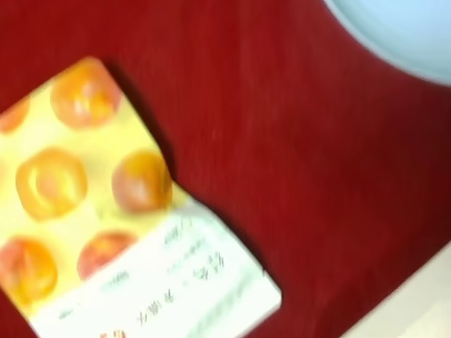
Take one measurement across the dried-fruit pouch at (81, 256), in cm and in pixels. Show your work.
Actual size: about 12.3 cm
Edge pixels: (17, 306), (175, 184)
Size in pixels = sqrt((175 - 17)^2 + (306 - 184)^2) = 200 px
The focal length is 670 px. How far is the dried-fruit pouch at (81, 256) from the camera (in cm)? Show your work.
Depth = focal length * actual size / size in pixels = 670 * 12.3 / 200 = 41.2 cm
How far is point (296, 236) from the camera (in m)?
0.427
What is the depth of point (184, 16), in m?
0.431
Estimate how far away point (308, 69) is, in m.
0.431
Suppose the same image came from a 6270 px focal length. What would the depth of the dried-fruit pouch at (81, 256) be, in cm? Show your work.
Depth = focal length * actual size / size in pixels = 6270 * 12.3 / 200 = 385.6 cm
